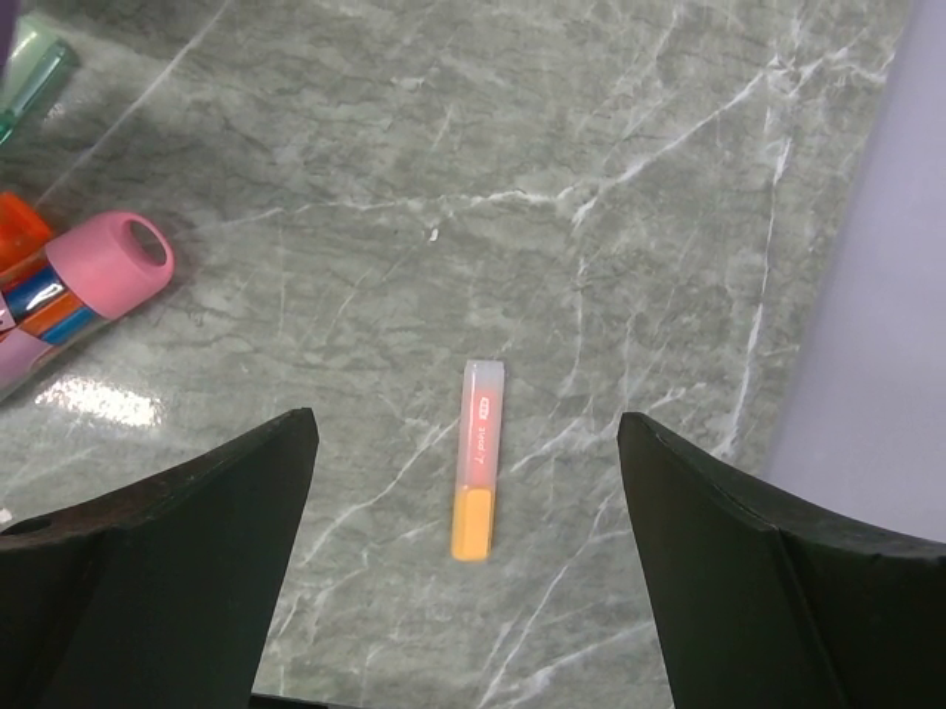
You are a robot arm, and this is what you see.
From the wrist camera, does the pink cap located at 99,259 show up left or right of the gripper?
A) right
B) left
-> B
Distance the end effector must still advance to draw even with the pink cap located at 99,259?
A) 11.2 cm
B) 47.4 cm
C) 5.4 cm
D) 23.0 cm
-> A
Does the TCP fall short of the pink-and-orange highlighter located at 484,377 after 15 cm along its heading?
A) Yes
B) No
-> B
